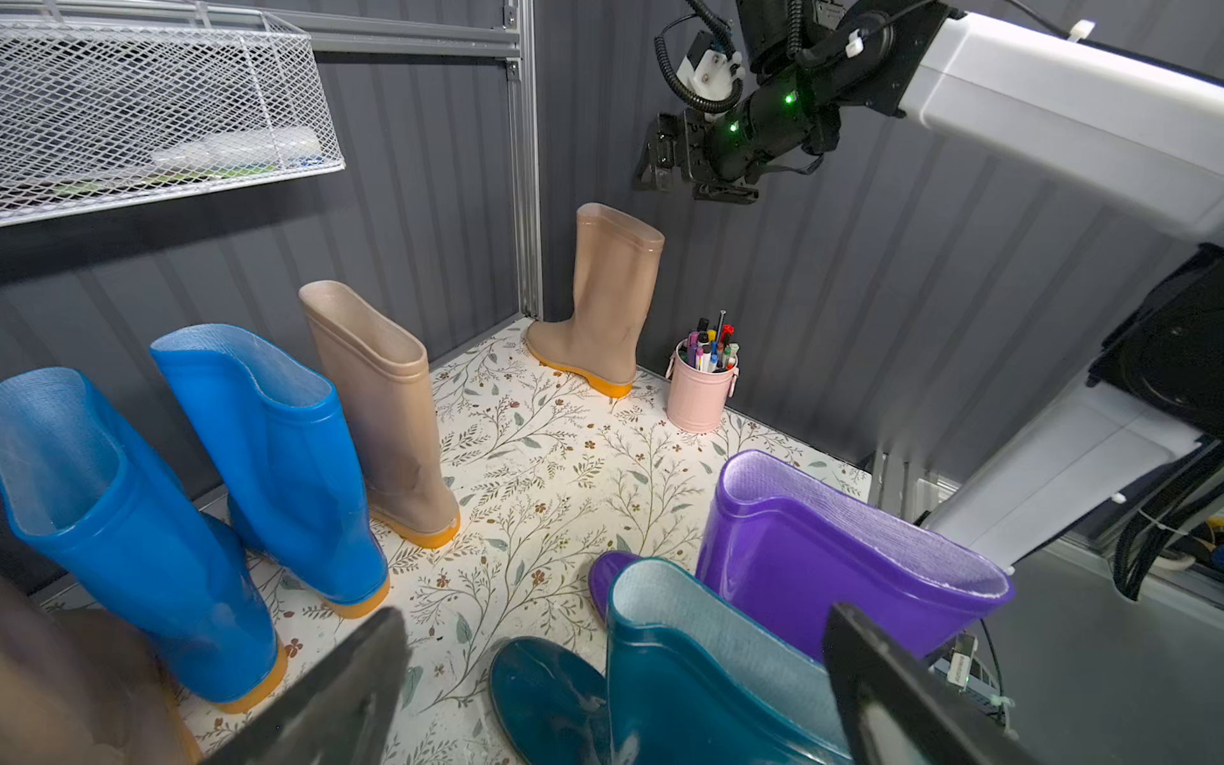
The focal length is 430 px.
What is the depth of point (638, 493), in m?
0.598
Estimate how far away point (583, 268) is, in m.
0.673
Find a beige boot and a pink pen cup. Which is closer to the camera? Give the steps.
Beige boot: at (588, 343), depth ~ 73.0 cm
Pink pen cup: at (699, 394), depth ~ 65.5 cm
Comparison: 65.5 < 73.0
Answer: pink pen cup
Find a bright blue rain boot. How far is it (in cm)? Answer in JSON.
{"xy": [261, 407], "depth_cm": 31.5}
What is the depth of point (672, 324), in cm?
80.5
